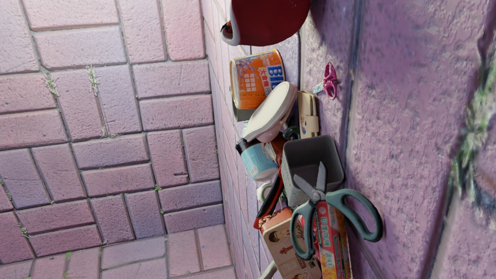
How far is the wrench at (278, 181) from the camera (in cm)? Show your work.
Edge pixels: (287, 128), (258, 229)
Physical size across the view: about 23.0 cm
Apparent size = sqrt((287 - 258)^2 + (229 - 128)^2) = 105 px
Focal length: about 420 px
Distance = focal length * physical size / apparent size = 420 * 23.0 / 105 = 92.0 cm
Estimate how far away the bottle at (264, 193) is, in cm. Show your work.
Edge pixels: (257, 199), (281, 199)
Physical size across the view: about 7.3 cm
Apparent size = 281 - 257 = 24 px
Distance = focal length * physical size / apparent size = 420 * 7.3 / 24 = 127.8 cm
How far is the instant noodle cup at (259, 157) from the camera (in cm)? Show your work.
Edge pixels: (241, 138), (269, 179)
Physical size across the view: about 14.2 cm
Apparent size = sqrt((269 - 241)^2 + (179 - 138)^2) = 50 px
Distance = focal length * physical size / apparent size = 420 * 14.2 / 50 = 119.3 cm
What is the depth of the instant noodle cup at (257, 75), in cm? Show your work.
Edge pixels: (257, 53), (256, 108)
Physical size across the view: about 13.3 cm
Apparent size = sqrt((257 - 256)^2 + (108 - 53)^2) = 55 px
Distance = focal length * physical size / apparent size = 420 * 13.3 / 55 = 101.6 cm
